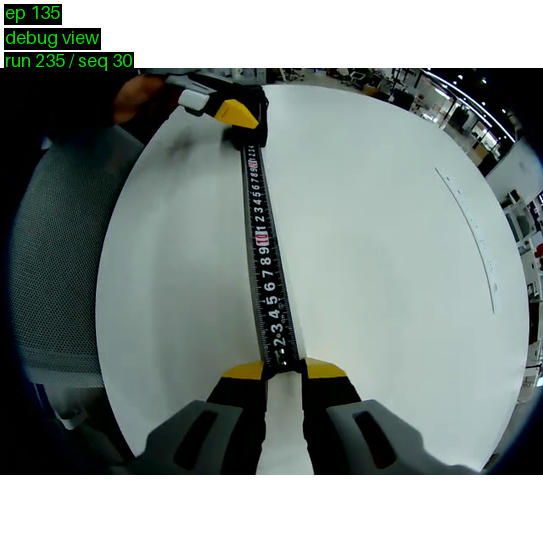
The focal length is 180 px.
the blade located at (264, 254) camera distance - 13.4cm.
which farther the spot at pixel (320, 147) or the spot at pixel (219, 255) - The spot at pixel (320, 147).
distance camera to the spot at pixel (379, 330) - 13.2cm.
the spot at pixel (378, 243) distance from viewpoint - 15.4cm.
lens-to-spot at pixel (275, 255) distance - 13.6cm.
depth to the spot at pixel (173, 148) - 20.4cm.
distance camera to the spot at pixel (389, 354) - 12.6cm.
